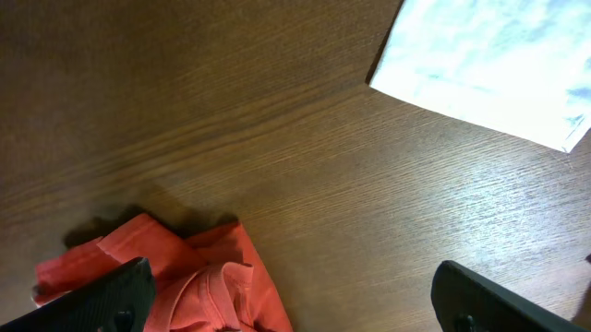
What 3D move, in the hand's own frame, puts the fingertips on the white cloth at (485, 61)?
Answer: Right 14.7 cm, then up 4.9 cm, then forward 17.1 cm.
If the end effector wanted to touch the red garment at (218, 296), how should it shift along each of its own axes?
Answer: Left 6.1 cm, then down 12.6 cm, then forward 10.3 cm.
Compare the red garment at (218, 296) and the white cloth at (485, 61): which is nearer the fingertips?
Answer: The red garment.
